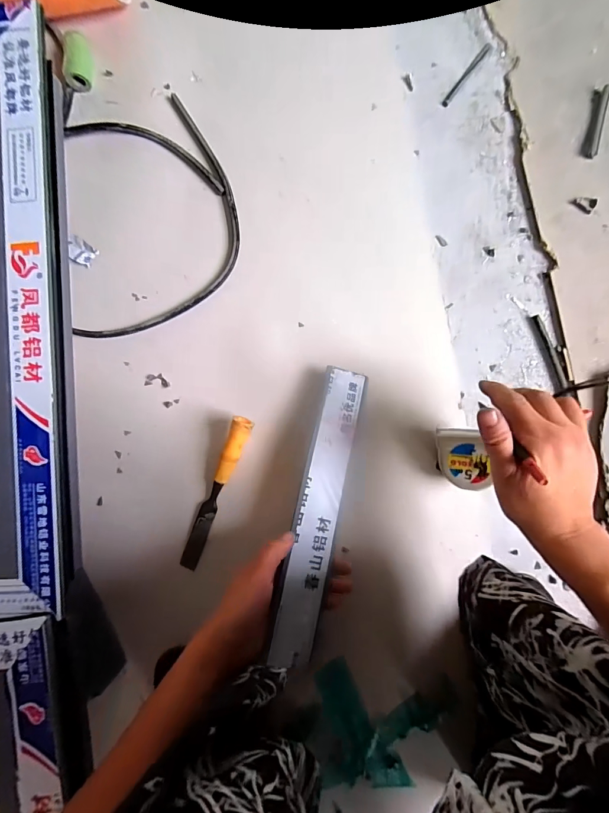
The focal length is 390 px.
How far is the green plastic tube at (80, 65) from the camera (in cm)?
49.7
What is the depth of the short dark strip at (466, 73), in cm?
48.1
